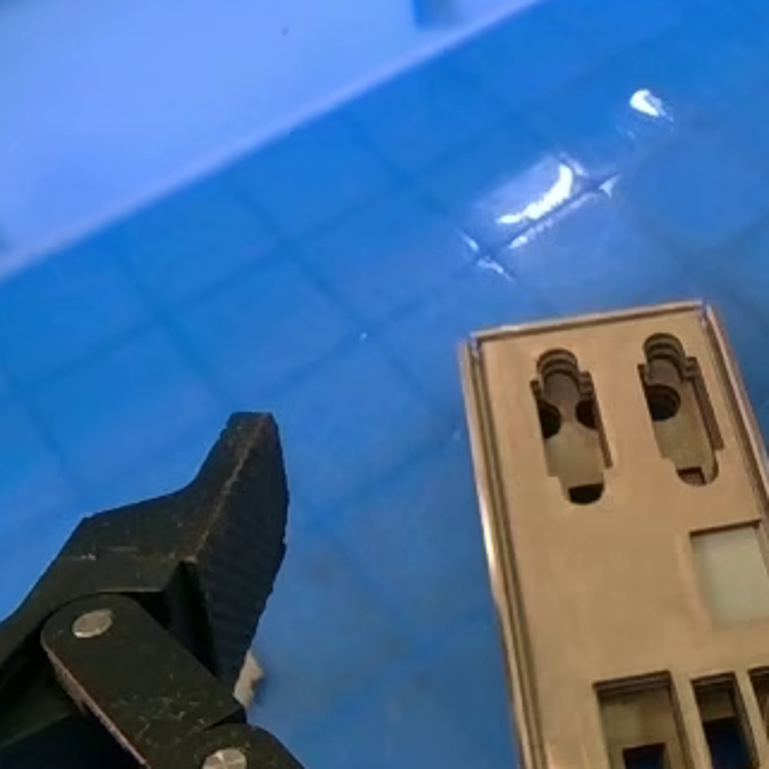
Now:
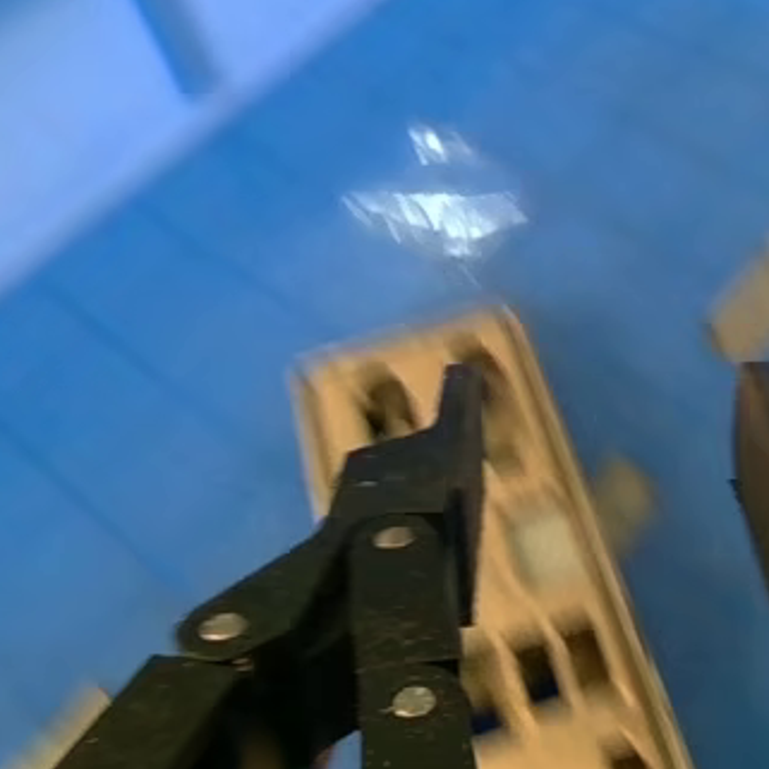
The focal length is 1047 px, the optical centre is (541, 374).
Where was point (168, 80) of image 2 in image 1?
[405, 0]
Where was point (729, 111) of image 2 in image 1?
out of view
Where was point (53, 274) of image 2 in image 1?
[247, 181]
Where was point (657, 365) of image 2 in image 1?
out of view
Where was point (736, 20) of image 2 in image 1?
out of view
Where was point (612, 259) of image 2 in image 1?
out of view
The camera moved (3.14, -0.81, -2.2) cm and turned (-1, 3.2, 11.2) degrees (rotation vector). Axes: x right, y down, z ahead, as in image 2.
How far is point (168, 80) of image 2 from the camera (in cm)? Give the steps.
Same point in image 1: (405, 0)
Lens distortion: small
With the camera's turn undone = (405, 0) rotated by (1, -3.2, -11.2) degrees = (271, 15)
Disparity in x = 271 - 168 = 103 px
Pixels from centre = 271 - 541 = -270 px
Depth = (focal length × move right - pixels from centre × move ahead) / disparity = (1047 × 3.14 - (-270) × (-2.2)) / 103 = (3287.58 - 594) / 103 = 2693.58 / 103 = 26.2 cm
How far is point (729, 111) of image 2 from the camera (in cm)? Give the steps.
Same point in image 1: out of view, so can't triangulate
Depth by eye ≈ 26.2 cm
